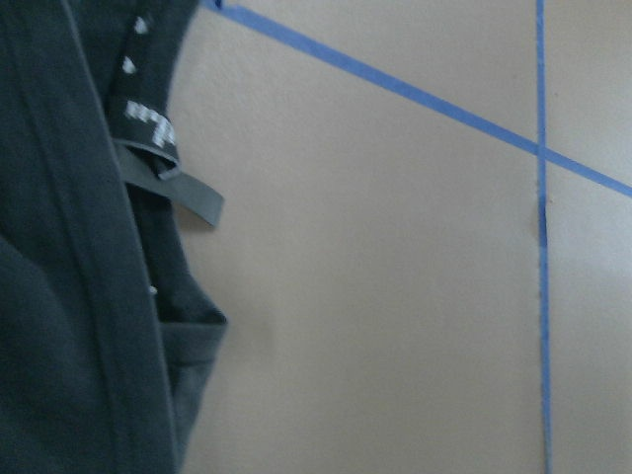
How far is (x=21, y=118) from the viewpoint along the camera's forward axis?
0.155m

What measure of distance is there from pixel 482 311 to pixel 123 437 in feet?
0.738

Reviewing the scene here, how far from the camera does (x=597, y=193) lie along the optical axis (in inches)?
15.79

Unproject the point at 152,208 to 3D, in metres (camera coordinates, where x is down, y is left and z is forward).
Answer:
(-0.011, 0.068, 0.189)

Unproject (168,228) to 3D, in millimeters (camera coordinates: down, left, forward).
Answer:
(-3, 63, 192)

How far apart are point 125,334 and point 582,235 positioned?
1.182ft

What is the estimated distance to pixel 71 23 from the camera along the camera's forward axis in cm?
16.6

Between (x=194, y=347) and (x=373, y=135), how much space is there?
154mm

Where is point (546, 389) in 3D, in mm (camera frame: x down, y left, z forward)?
(111, -165, 329)

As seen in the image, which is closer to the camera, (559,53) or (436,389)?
(436,389)

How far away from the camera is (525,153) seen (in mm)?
347

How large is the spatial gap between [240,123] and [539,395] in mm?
278

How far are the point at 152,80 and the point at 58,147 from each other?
0.172ft

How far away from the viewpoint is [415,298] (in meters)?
0.270

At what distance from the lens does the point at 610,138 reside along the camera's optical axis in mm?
426

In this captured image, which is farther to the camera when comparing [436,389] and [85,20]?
[436,389]

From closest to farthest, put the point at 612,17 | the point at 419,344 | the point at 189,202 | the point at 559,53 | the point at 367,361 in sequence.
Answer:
the point at 189,202 < the point at 367,361 < the point at 419,344 < the point at 559,53 < the point at 612,17

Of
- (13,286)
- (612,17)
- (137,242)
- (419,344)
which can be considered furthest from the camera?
(612,17)

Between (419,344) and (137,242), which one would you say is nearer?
(137,242)

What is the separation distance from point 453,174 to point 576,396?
0.202 meters

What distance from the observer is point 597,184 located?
40.3 centimetres

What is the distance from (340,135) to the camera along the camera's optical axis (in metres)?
0.253

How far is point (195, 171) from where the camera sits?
0.676 ft
